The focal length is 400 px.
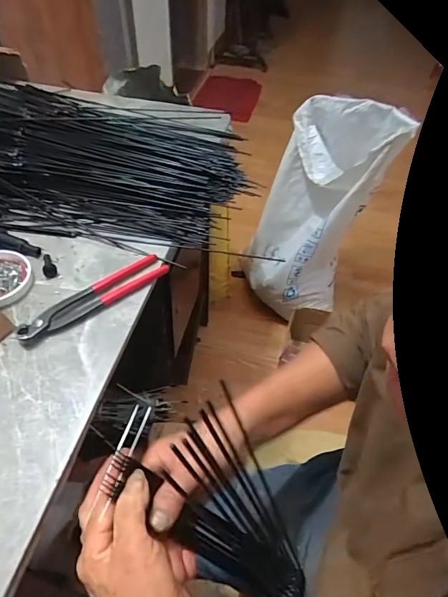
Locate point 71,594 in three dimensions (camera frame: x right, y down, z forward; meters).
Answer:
(-0.367, 0.714, 0.964)

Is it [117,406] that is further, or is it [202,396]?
[202,396]

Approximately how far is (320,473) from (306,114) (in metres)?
1.017

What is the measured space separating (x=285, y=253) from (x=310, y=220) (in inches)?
5.52

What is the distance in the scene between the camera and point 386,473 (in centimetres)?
28.4

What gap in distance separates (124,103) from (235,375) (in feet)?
2.901

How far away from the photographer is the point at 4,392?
1.395 feet

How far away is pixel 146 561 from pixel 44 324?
28.8 cm

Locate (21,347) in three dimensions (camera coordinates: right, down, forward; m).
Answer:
(-0.232, 0.056, 0.459)

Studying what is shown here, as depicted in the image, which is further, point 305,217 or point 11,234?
point 305,217

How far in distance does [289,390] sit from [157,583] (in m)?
0.203

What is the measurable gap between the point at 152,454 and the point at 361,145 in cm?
127.8

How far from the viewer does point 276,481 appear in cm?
56.2

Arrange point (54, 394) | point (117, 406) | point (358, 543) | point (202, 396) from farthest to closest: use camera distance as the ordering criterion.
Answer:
point (202, 396), point (117, 406), point (54, 394), point (358, 543)

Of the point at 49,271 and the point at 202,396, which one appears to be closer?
the point at 49,271

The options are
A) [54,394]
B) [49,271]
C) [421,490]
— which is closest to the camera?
[421,490]

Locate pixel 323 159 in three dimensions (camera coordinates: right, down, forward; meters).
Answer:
(0.303, -0.425, 1.221)

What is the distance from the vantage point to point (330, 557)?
1.072 ft

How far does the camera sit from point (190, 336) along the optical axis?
4.544 ft

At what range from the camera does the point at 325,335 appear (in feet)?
1.510

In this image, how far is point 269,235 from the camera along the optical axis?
1398 millimetres

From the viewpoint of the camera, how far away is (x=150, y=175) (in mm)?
633

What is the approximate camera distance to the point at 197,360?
137.9 cm
